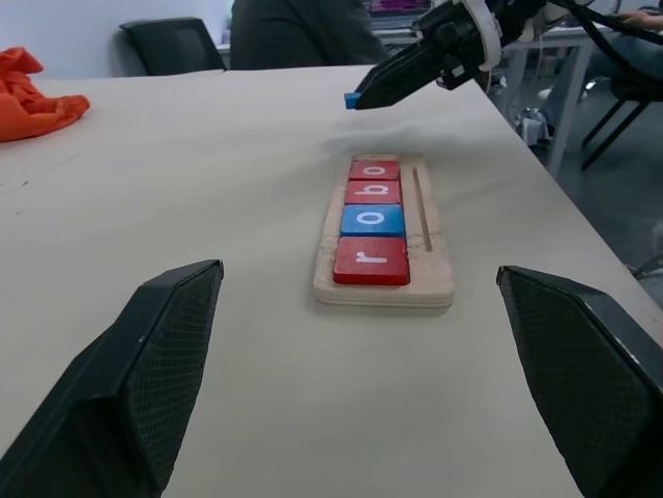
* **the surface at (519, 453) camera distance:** 4.4 in
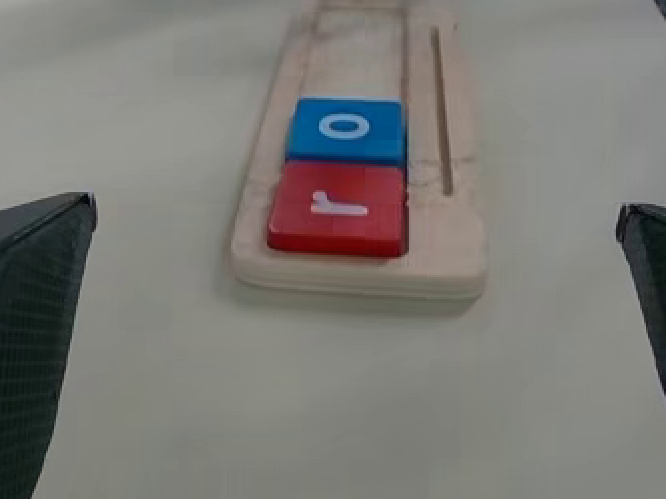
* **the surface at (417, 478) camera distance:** 5.8 in
